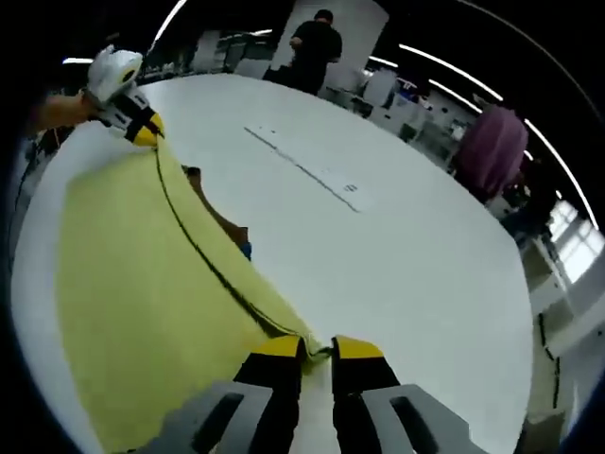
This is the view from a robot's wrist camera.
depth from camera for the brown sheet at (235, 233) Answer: Around 6.4 inches.
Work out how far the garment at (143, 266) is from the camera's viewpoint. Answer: The garment at (143, 266) sits about 4.4 inches away.
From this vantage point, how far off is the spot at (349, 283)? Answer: Depth: 6.8 inches.
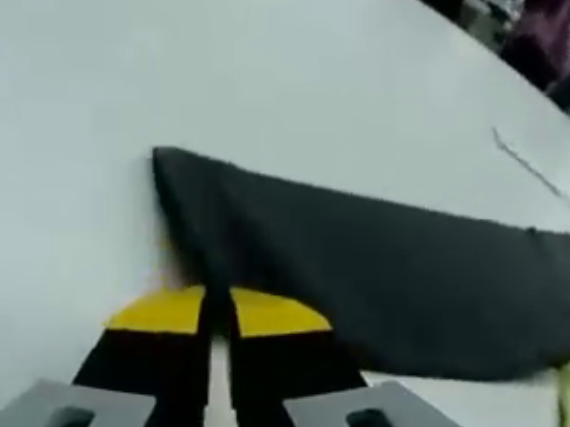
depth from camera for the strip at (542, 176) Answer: Around 17.5 inches.
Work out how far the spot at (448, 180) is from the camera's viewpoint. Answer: The spot at (448, 180) sits about 12.1 inches away.
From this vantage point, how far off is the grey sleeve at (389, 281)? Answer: Depth: 7.9 inches.
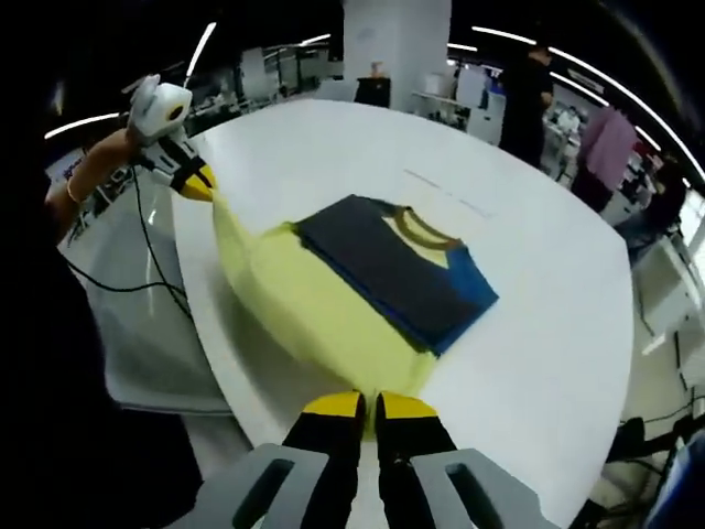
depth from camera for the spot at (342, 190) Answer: Around 19.1 inches.
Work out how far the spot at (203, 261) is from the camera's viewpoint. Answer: The spot at (203, 261) sits about 14.1 inches away.
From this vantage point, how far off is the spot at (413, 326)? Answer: Depth: 11.2 inches.
